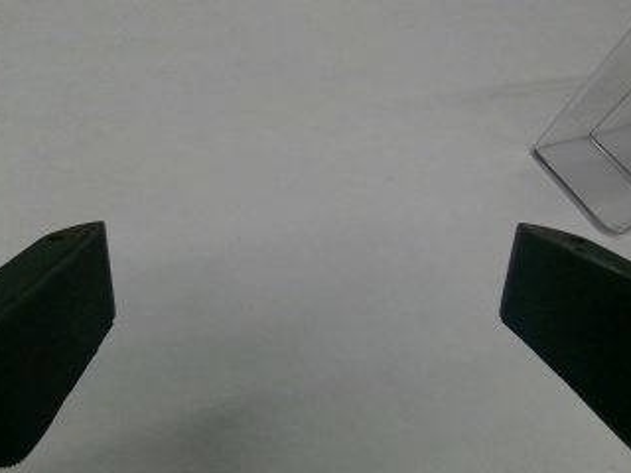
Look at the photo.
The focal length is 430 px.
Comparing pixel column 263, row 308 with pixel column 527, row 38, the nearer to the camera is pixel column 263, row 308.
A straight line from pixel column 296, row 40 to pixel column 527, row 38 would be 167 mm long.
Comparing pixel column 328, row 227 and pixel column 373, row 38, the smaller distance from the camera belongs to pixel column 328, row 227.
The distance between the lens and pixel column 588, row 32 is 329 mm.
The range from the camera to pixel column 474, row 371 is 165 mm.
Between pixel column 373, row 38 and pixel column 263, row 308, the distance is 199 mm.
